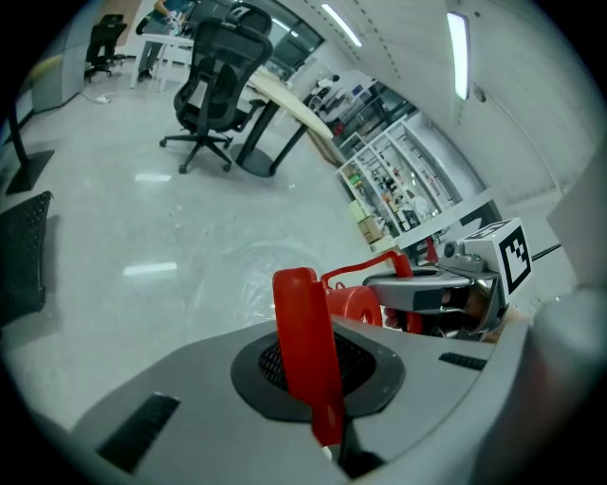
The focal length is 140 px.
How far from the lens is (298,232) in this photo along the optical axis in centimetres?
139.1

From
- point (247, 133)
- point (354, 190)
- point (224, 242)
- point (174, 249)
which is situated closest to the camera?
point (174, 249)

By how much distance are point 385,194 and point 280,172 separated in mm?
2057

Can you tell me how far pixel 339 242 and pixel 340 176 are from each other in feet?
7.157

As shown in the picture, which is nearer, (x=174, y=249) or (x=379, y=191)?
(x=174, y=249)

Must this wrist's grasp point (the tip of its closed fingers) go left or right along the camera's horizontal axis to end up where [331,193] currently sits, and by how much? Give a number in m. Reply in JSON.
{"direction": "right", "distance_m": 0.397}

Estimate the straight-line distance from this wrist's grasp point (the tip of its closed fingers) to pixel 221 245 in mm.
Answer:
930

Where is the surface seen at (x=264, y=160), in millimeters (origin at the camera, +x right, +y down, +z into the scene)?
(-532, -997, 1546)

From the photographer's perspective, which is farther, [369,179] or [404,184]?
[369,179]

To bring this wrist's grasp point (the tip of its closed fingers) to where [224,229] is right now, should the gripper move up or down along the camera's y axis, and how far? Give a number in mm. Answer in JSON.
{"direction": "up", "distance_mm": 146}

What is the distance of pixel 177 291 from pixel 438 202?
132.00 inches

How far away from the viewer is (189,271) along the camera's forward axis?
652 millimetres

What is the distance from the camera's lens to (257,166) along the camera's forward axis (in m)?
1.416

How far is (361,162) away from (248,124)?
2410mm

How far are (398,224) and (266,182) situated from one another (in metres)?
2.321

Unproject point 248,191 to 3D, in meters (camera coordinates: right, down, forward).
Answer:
(-0.543, -0.463, 1.195)

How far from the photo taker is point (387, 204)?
2.480 metres

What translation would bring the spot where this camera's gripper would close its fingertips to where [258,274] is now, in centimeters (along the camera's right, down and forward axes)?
(-34.7, 15.9, 82.2)

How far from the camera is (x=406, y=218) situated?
2.302 metres

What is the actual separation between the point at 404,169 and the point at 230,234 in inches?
136.88

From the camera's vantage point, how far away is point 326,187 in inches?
95.26

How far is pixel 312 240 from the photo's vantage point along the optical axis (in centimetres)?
147.9

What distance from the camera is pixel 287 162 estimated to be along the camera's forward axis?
1922mm

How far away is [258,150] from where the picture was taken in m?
1.580

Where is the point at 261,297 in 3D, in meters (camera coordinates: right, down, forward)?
(-0.304, 0.355, 0.868)

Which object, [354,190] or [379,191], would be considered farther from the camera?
[354,190]

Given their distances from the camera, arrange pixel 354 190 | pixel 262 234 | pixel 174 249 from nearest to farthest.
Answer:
pixel 174 249 < pixel 262 234 < pixel 354 190
